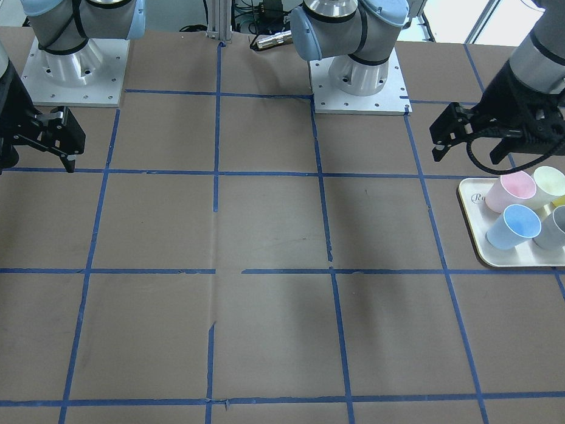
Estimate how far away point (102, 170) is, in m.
0.96
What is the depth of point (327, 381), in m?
0.76
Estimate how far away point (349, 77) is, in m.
1.07
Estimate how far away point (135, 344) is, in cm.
77.6
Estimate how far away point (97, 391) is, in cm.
73.4
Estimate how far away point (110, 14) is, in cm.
90.2
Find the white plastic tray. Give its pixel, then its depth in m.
(474, 193), 0.972 m
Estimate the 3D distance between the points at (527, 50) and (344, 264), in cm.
51.2
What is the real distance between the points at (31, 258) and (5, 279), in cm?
5.9
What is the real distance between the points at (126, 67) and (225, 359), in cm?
78.7
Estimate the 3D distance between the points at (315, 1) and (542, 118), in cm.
55.3
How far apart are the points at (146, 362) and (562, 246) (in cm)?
87.5
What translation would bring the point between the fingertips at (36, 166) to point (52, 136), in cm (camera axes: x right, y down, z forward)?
4.5, -3.2, -5.1
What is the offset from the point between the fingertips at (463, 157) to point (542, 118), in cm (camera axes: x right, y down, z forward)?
0.6, -2.5, -16.4
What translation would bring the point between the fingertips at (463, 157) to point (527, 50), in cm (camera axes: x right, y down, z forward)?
-2.4, -9.4, -18.3
